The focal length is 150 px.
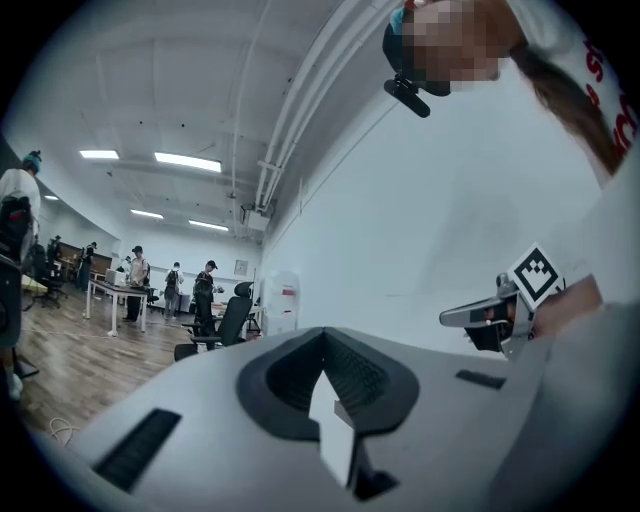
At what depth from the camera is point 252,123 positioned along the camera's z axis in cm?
178.3

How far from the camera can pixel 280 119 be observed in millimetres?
1191

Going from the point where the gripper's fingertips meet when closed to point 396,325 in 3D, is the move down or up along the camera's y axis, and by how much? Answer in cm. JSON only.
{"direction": "down", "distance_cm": 23.0}

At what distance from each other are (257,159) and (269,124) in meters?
0.756

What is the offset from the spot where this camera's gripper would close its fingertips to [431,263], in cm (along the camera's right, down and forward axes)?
(38.0, -2.4, 34.8)

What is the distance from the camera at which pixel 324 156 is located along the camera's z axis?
4.981 ft

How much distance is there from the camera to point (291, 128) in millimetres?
1290

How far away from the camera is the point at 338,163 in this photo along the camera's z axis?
116.6 cm

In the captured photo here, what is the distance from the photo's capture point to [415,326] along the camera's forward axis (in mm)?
463

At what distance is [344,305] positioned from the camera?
84.7cm

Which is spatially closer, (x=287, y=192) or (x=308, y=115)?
(x=308, y=115)

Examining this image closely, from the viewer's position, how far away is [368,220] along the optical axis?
2.577ft

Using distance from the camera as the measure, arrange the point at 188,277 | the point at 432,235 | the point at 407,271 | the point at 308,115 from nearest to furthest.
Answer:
the point at 432,235, the point at 407,271, the point at 308,115, the point at 188,277

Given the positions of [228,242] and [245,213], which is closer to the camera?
[245,213]

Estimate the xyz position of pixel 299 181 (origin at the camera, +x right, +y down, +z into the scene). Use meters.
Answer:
(-0.330, -1.137, 2.162)

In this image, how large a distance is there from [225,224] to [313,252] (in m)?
4.129

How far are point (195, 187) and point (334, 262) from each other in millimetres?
3862

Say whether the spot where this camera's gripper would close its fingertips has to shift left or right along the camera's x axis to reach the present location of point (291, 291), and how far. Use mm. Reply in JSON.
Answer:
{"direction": "left", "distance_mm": 311}

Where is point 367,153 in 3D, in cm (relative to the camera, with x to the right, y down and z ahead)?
(30.4, -66.6, 84.9)

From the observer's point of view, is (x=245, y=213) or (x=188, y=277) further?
(x=188, y=277)

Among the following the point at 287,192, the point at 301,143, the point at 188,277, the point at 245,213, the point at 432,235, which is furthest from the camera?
the point at 188,277

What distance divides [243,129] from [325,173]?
1846 mm

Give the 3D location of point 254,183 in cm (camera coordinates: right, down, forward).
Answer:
(-145.0, -156.8, 294.0)

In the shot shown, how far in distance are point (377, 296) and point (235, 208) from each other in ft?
13.597

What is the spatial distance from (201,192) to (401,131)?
4.165 m

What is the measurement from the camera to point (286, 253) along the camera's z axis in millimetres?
2172

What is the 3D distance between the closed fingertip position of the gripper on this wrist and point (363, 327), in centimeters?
68.2
